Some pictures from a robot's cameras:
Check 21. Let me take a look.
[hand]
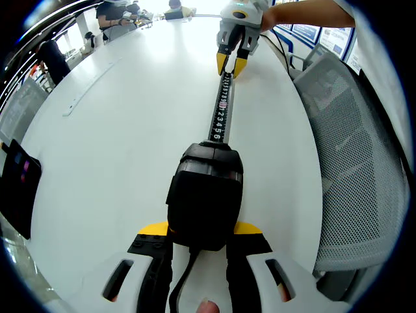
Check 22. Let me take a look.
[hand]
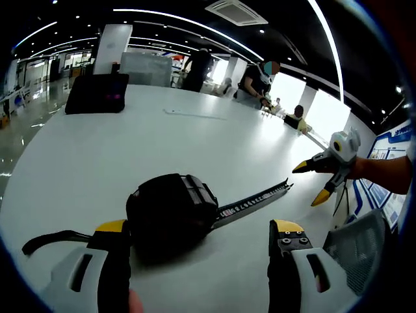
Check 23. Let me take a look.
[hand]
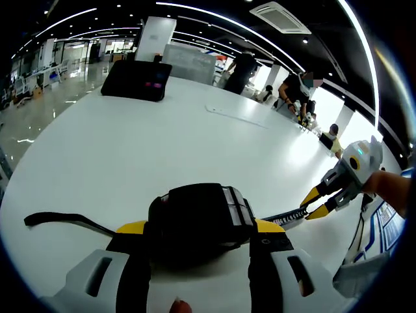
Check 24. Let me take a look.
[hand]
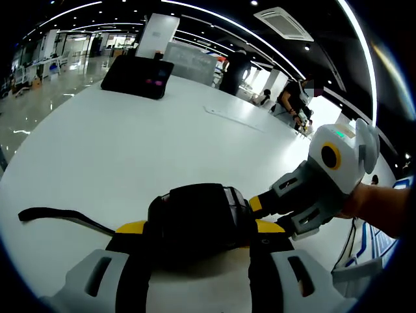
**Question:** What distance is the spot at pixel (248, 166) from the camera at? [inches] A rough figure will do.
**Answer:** Looks like 12 in.

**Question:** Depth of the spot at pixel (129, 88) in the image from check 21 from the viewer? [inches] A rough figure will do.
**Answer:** 10 in from the camera.

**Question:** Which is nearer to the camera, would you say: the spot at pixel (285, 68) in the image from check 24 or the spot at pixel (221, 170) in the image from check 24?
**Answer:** The spot at pixel (221, 170) in the image from check 24 sits closer.

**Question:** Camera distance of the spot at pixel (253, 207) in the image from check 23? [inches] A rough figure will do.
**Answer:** The depth is 8 in.

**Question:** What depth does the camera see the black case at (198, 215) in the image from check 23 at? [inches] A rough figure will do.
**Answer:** I'd estimate 3 in.

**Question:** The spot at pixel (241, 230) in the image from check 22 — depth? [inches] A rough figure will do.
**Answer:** 7 in or so.

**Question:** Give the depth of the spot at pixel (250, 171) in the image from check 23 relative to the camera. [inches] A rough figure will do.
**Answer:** Roughly 11 in.

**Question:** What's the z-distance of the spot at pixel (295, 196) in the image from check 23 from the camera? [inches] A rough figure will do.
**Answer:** Depth: 10 in.

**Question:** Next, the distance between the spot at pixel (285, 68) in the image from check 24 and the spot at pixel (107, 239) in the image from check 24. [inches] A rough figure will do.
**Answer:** Around 243 in.

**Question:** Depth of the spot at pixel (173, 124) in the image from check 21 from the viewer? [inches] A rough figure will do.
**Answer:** The spot at pixel (173, 124) in the image from check 21 sits about 8 in away.

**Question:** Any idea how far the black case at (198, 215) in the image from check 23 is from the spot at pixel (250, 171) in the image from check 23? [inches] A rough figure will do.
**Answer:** I get 9 in.

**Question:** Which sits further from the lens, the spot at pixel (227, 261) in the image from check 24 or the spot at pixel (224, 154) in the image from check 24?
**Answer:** The more distant is the spot at pixel (224, 154) in the image from check 24.

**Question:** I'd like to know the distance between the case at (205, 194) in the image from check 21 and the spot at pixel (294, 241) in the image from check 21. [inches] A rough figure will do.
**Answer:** About 7 in.

